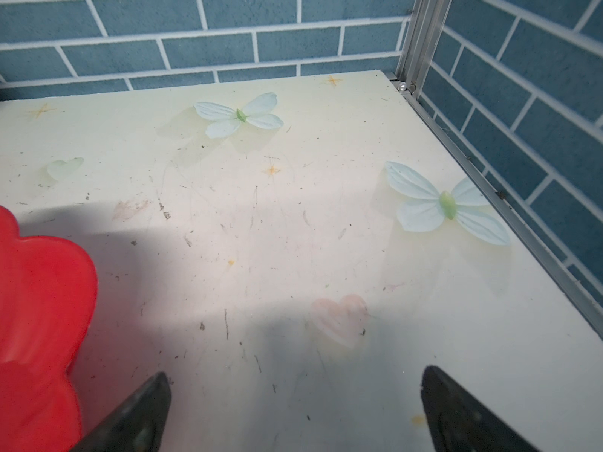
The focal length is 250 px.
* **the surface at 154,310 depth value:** 16.4 centimetres
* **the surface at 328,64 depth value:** 40.8 centimetres
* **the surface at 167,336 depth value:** 15.4 centimetres
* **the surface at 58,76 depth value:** 35.1 centimetres
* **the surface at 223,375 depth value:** 14.2 centimetres
